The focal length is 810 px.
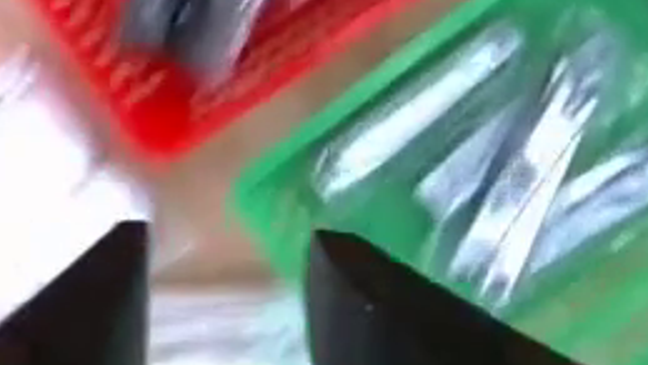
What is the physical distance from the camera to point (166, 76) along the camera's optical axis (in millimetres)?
242

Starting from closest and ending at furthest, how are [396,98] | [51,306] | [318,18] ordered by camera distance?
[51,306]
[318,18]
[396,98]

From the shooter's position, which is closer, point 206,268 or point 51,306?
point 51,306

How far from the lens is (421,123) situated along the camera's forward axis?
0.879 feet

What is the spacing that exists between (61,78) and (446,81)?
0.418ft

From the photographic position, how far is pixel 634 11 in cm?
27.7

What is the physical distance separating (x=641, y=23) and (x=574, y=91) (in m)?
0.03

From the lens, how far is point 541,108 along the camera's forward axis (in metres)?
0.27

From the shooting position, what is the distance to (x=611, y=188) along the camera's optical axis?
0.923ft

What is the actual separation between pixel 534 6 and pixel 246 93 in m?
0.11

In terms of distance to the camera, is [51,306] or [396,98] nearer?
[51,306]

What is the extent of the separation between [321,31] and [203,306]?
0.11 m

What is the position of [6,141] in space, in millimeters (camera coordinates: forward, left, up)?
(245, 101, 13)

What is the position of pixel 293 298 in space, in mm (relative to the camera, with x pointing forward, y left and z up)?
(284, 11, -39)

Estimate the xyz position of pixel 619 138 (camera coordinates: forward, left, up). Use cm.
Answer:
(28.0, -9.1, 1.5)

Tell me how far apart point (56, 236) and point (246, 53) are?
0.276 ft

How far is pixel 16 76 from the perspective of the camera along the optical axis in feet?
0.82

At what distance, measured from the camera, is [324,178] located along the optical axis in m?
0.27

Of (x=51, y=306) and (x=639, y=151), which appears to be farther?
(x=639, y=151)

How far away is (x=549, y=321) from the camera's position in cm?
27.7

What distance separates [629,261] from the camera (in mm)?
280

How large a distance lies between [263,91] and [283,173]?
0.05 m

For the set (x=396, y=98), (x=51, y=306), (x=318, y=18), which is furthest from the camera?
(x=396, y=98)
